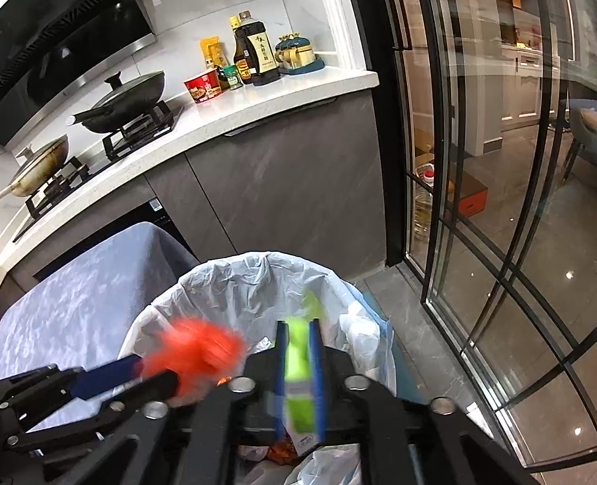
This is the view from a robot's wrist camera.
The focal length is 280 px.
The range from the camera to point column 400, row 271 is 1.136 meters.
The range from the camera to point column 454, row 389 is 0.733 meters.
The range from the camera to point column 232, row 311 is 0.334 meters.
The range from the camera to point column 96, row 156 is 0.908 meters.
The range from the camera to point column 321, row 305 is 0.281 meters.
